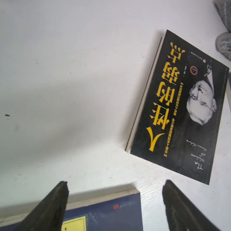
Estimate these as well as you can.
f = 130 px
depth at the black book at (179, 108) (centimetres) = 21
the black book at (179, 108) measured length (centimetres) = 21
